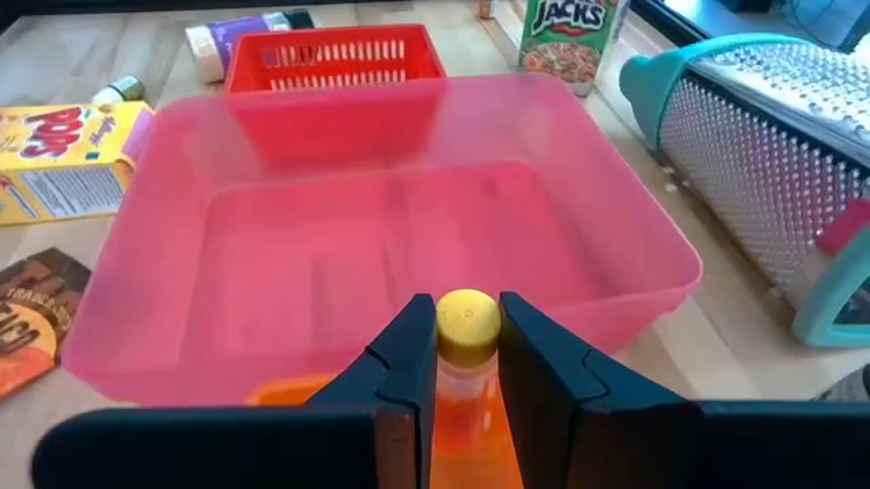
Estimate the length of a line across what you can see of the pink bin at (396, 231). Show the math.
Physical size ≈ 25.2 cm
Opposite edges: (99, 258), (670, 218)
Size in the image = √((670 − 99)² + (258 − 218)²) = 572 px
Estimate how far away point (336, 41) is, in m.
0.37
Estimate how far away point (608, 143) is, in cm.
24.7
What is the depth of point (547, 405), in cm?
7.0
